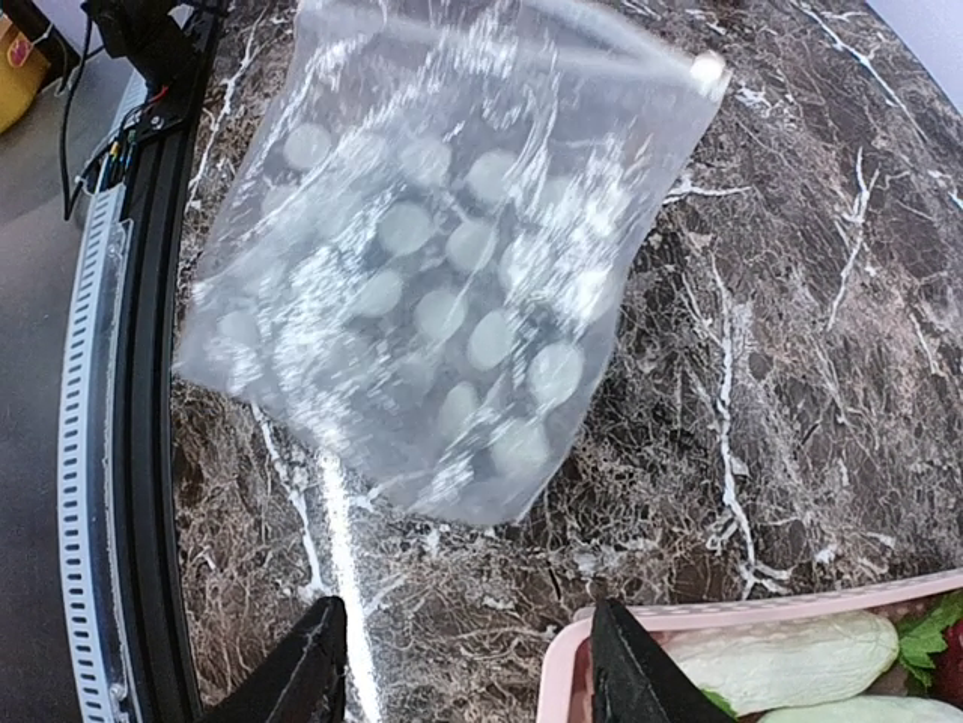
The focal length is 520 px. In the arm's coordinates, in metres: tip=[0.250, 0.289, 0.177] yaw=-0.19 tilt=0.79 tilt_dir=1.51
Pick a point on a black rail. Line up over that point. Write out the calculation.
Black rail: pixel (149, 378)
Going straight down, the gripper lands at: (514, 569)
Error right in the picture ≈ -0.251 m
Error up in the picture ≈ 0.114 m
Picture right, in the arm's axes = (cos(yaw), sin(yaw)) = (cos(-0.19), sin(-0.19)) = (0.982, -0.189)
Picture up, in the arm's axes = (-sin(yaw), cos(yaw)) = (0.189, 0.982)
Move = error right × picture right + error up × picture up = -0.251 × (0.982, -0.189) + 0.114 × (0.189, 0.982) = (-0.225, 0.159) m
New position = tip + move = (0.250, 0.289) + (-0.225, 0.159) = (0.025, 0.448) m
Length of the move = √((-0.225)² + 0.159²) = 0.276 m
Lined up before the move (within 0.02 m)? 0.276 ≥ 0.02, so no
